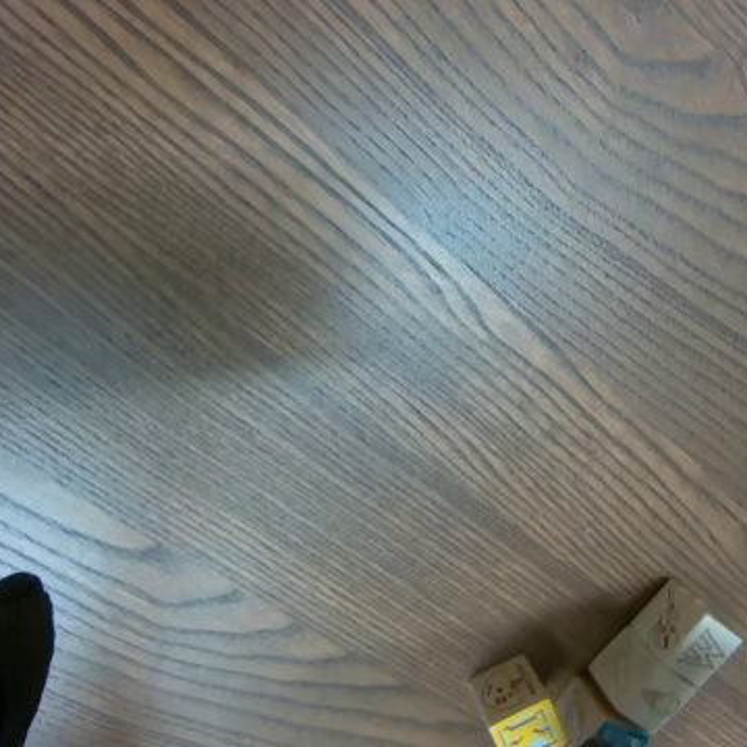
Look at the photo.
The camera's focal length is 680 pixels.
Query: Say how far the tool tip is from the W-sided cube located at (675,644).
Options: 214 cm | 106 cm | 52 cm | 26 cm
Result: 26 cm
